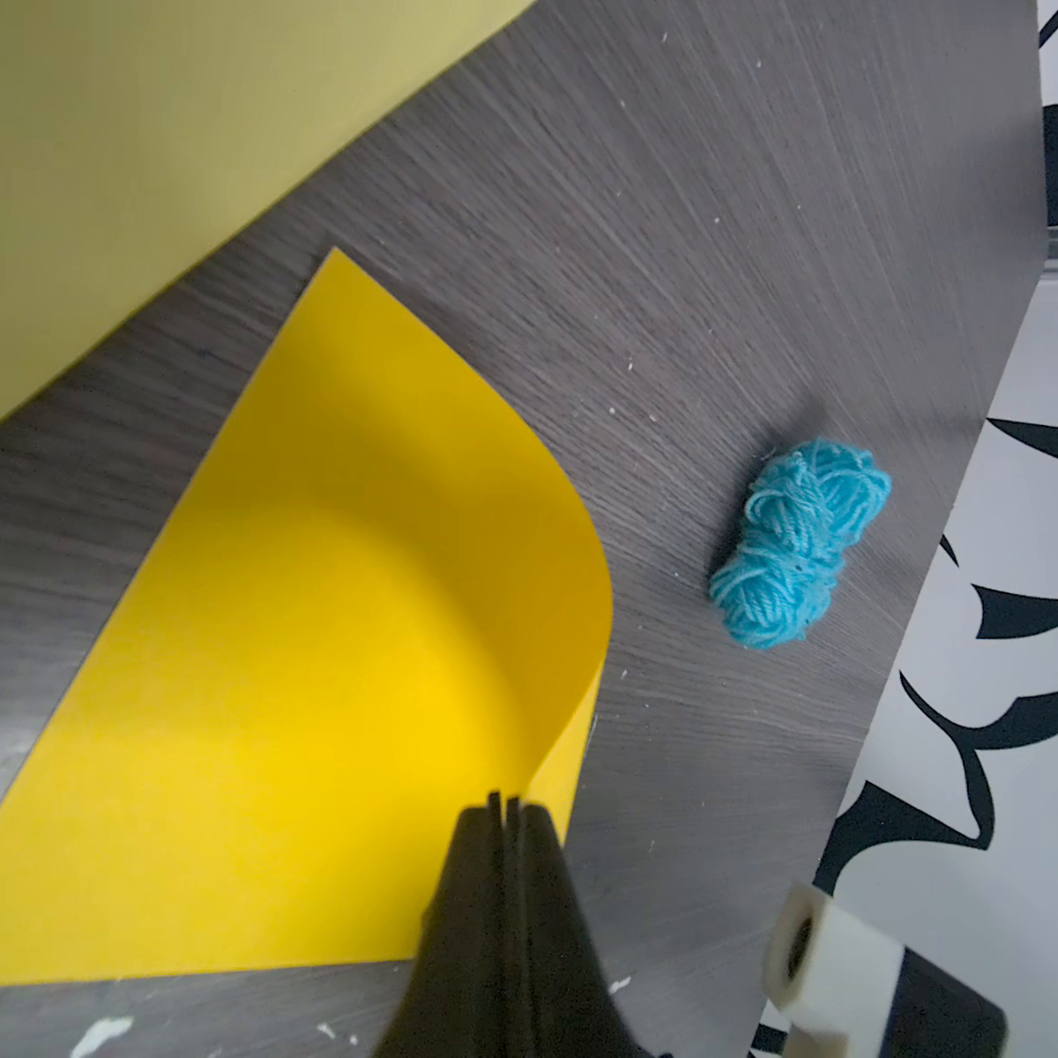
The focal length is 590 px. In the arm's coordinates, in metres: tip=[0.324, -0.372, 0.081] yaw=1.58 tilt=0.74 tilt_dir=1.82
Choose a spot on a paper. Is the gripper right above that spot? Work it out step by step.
Paper: at (316, 689)
Going straight down, the gripper lands at: (320, 680)
Gap right in the picture ≈ -0.001 m
Gap up in the picture ≈ -0.002 m
Picture right, in the arm's axes = (cos(yaw), sin(yaw)) = (cos(1.58), sin(1.58)) = (-0.009, 1.000)
Picture up, in the arm's axes = (-sin(yaw), cos(yaw)) = (-1.000, -0.009)
Move = gap right × picture right + gap up × picture up = -0.001 × (-0.009, 1.000) + (-0.002) × (-1.000, -0.009) = (0.002, -0.001) m
Goal = tip + move = (0.324, -0.372) + (0.002, -0.001) = (0.326, -0.373) m
Distance to move = √(0.002² + (-0.001)²) = 0.002 m
Lined up (within 0.02 m)? 0.002 < 0.02, so yes
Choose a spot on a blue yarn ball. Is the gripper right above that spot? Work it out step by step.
Blue yarn ball: at (802, 550)
Going straight down, the gripper lands at: (320, 680)
Gap right in the picture ≈ 0.182 m
Gap up in the picture ≈ -0.008 m, after correcting for the viewing angle (in raw pixels, the point is above the landing spot)
Picture right, in the arm's axes = (cos(yaw), sin(yaw)) = (cos(1.58), sin(1.58)) = (-0.009, 1.000)
Picture up, in the arm's axes = (-sin(yaw), cos(yaw)) = (-1.000, -0.009)
Move = gap right × picture right + gap up × picture up = 0.182 × (-0.009, 1.000) + (-0.008) × (-1.000, -0.009) = (0.006, 0.182) m
Goal = tip + move = (0.324, -0.372) + (0.006, 0.182) = (0.330, -0.190) m
Distance to move = √(0.006² + 0.182²) = 0.182 m
Lined up (within 0.02 m)? 0.182 ≥ 0.02, so no
